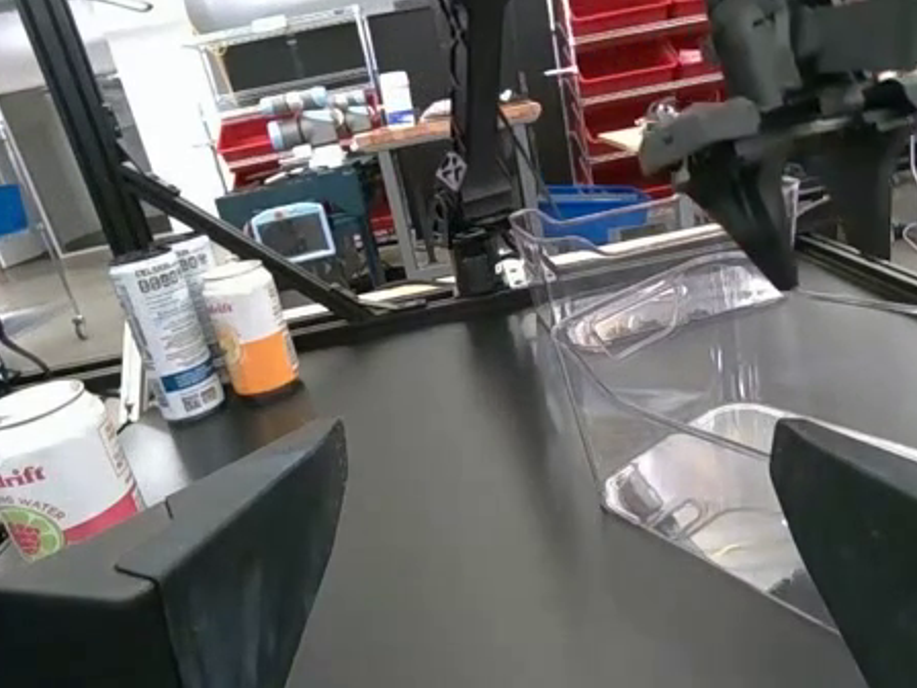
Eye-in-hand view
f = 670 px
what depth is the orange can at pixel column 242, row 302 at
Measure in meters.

The depth is 0.590 m.

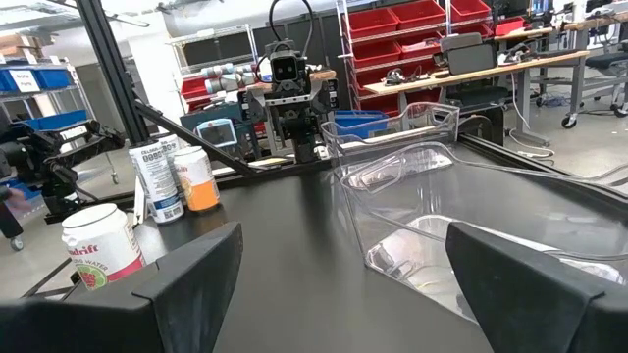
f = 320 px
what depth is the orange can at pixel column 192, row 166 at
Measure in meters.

The depth is 0.590 m.

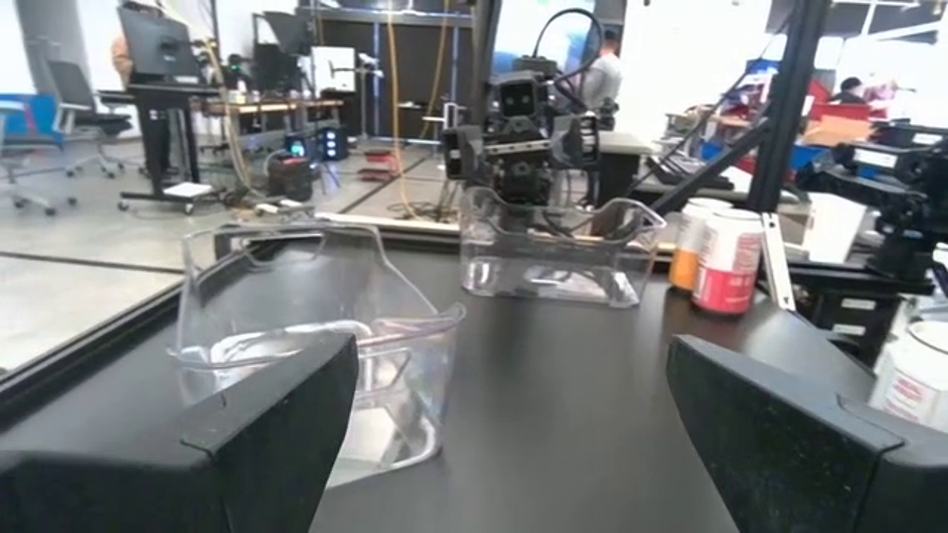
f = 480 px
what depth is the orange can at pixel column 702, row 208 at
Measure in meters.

The depth is 0.642 m.

